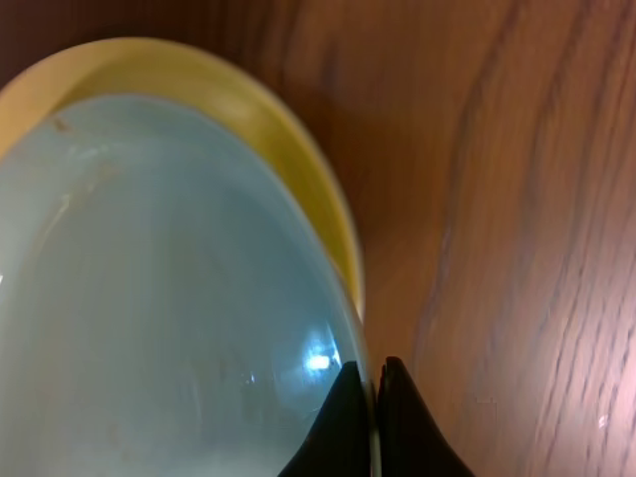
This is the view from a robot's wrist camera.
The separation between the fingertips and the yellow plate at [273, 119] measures 11 cm.
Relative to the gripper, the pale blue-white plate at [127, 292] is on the left.
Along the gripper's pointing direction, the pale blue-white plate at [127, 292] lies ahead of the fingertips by 5 cm.
